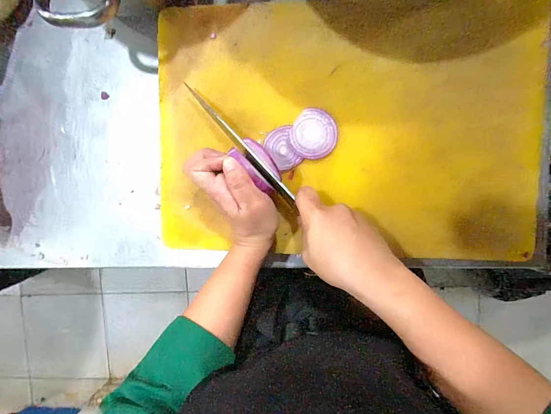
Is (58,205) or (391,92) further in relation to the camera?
(58,205)

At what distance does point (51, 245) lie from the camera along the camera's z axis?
0.428m

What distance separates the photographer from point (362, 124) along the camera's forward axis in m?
0.347

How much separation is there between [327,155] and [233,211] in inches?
5.52

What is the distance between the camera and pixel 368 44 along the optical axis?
1.119 ft

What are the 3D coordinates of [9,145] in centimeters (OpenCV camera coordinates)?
(-38.1, -8.8, 41.7)

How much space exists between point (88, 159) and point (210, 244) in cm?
21.8

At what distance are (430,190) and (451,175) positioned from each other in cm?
2.8

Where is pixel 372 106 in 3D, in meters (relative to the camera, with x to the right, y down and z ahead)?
(0.114, -0.119, 0.346)

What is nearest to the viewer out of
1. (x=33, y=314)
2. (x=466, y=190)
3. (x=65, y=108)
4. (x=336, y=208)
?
(x=336, y=208)

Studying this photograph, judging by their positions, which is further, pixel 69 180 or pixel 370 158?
pixel 69 180

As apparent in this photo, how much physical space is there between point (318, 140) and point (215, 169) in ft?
0.433

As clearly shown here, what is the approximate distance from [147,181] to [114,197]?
53mm

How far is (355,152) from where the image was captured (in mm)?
351

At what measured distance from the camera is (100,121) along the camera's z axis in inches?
16.05

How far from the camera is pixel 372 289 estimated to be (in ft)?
0.810

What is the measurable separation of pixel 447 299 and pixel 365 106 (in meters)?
1.195

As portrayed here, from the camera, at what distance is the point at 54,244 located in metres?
0.426

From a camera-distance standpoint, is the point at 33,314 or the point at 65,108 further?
the point at 33,314

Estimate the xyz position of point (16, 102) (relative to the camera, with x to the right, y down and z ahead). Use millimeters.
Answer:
(-370, -149, 417)

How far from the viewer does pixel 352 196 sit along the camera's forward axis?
0.351m

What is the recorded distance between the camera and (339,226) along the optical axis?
27.5cm

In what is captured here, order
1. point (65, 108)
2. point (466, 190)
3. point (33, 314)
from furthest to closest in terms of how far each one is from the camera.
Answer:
point (33, 314), point (65, 108), point (466, 190)
